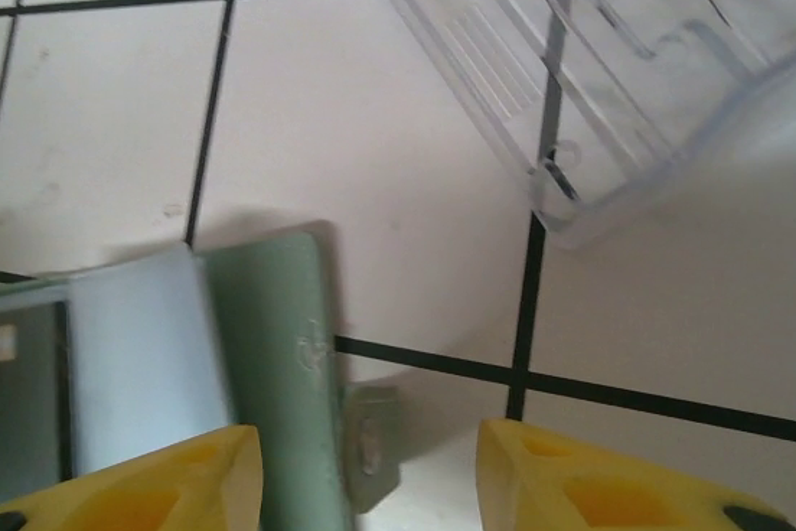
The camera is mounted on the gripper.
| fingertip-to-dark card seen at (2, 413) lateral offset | left: 114 millimetres |
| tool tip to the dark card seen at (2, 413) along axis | 68 millimetres |
